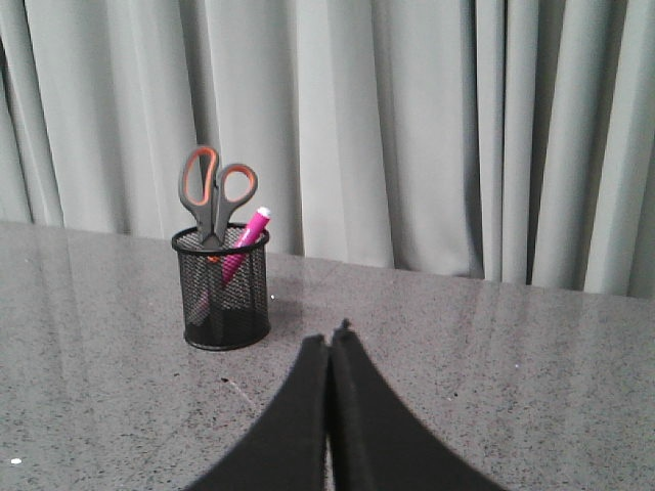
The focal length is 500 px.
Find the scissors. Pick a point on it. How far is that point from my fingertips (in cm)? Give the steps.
Where the fingertips would meet: at (334, 370), depth ≈ 11.7 cm
Scissors: at (212, 210), depth ≈ 49.9 cm
Forward = object depth − fingertip depth = 49.9 − 11.7 = 38.2 cm
Right of the fingertips ≈ -11.9 cm
Down from the fingertips ≈ -5.6 cm
Straight-line distance = √(forward² + right² + down²) = √(38.2² + (-11.9)² + (-5.6)²) = 40.4 cm
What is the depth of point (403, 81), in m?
0.639
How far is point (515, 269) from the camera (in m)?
0.636
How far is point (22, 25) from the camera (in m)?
0.747
